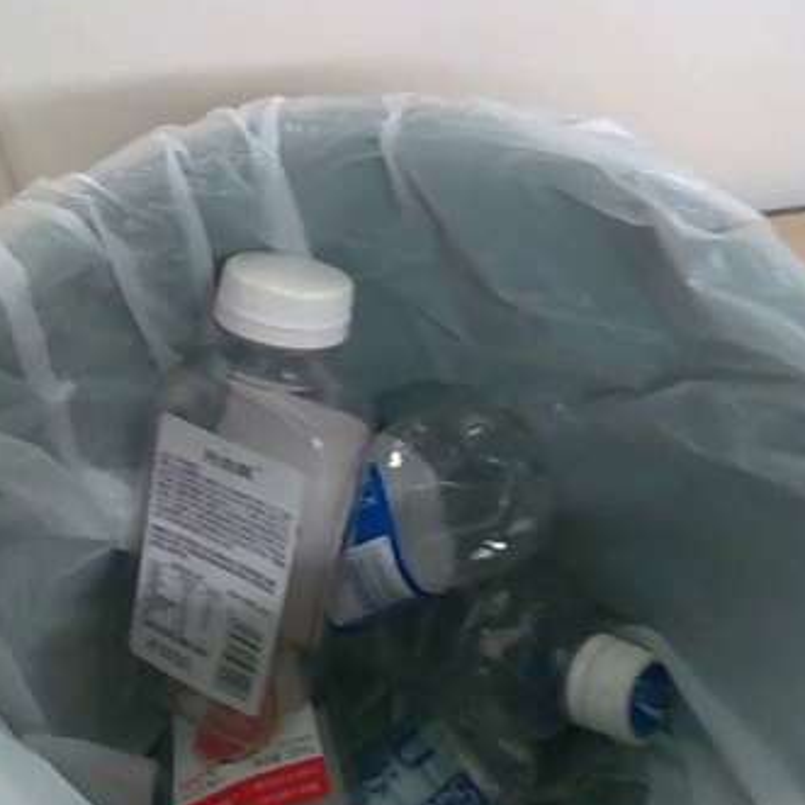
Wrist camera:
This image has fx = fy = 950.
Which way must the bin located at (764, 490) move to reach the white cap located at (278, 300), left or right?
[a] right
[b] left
[b]
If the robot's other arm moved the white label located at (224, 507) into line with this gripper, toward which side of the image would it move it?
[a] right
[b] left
[a]
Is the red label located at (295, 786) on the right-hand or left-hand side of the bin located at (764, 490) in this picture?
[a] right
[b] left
[b]
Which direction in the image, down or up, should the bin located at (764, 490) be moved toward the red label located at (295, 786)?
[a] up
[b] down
[b]
